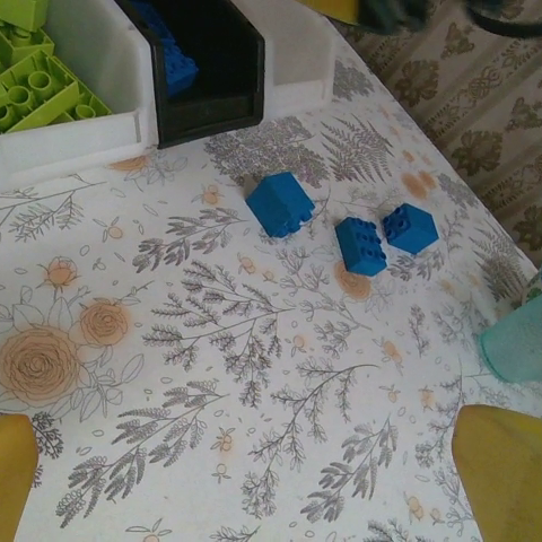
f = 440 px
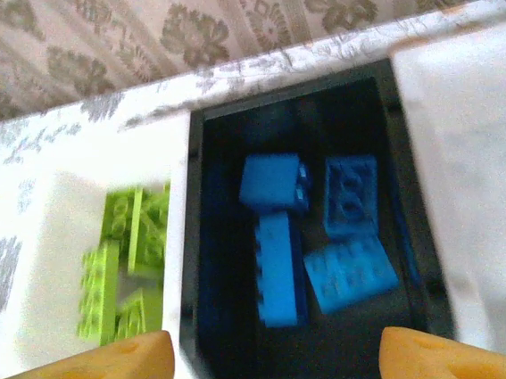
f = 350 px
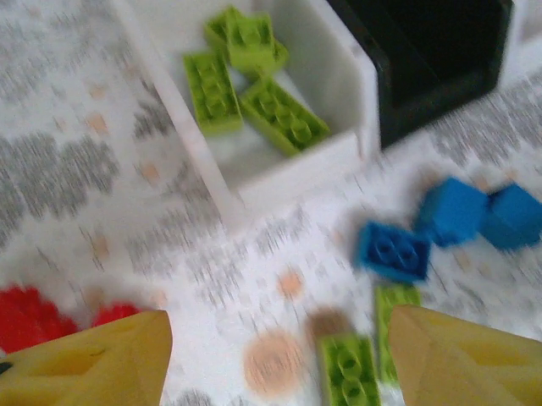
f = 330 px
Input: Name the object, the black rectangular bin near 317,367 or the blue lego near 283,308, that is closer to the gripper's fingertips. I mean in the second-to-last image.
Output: blue lego
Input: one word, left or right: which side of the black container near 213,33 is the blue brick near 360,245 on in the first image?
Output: right
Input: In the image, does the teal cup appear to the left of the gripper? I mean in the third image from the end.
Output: No.
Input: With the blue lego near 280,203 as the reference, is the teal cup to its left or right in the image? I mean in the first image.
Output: right
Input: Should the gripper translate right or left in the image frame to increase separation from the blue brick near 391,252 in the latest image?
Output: left
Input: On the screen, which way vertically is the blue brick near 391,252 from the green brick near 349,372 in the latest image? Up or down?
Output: up
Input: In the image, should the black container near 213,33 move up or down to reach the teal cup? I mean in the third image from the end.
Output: down
